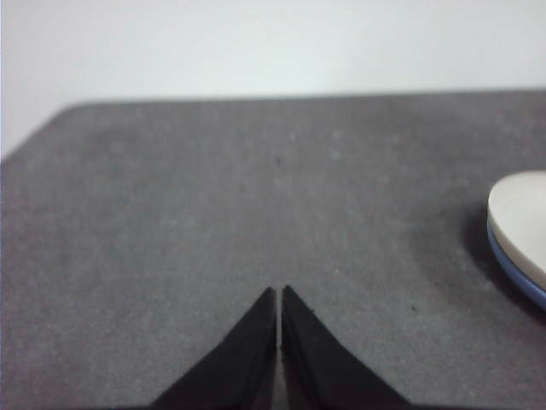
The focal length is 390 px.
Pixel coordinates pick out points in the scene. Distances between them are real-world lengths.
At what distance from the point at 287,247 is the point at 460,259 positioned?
0.470 ft

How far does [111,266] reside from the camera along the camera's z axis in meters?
0.31

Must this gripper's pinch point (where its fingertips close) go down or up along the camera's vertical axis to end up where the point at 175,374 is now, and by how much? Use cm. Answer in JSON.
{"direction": "down", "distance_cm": 7.1}

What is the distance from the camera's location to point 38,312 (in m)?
0.27

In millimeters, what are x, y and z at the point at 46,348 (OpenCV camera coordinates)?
(-147, 91, 246)

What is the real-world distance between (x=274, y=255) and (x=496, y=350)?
170 mm

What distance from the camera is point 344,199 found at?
0.40 m

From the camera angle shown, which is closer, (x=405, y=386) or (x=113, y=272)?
(x=405, y=386)

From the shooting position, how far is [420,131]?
1.848 ft

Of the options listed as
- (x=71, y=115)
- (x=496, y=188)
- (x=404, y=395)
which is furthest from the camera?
(x=71, y=115)

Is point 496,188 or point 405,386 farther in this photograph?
point 496,188

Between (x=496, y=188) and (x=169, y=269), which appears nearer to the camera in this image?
(x=169, y=269)

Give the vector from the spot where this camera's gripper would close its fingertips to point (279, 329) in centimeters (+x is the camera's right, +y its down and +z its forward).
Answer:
(-0.1, 5.2, 13.2)

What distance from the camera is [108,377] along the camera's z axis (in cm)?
22.9

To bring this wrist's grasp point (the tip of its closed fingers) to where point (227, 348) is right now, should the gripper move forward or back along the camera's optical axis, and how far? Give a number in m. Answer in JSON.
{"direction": "back", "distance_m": 0.038}

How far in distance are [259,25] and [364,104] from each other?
21.9 cm

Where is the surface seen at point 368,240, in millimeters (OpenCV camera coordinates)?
(79, 31, 343)

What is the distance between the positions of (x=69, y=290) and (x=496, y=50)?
77.1 cm

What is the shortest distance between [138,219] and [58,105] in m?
0.43

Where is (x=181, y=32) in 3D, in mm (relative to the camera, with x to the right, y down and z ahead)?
(-160, -283, 636)

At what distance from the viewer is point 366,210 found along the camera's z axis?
15.12 inches

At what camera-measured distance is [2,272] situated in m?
0.30

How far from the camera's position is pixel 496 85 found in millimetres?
742

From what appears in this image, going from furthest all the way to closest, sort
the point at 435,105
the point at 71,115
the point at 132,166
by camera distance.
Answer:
1. the point at 435,105
2. the point at 71,115
3. the point at 132,166

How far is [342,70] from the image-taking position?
0.69 meters

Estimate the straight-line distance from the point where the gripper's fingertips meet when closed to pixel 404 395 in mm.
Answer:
144

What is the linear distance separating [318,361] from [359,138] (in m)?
0.49
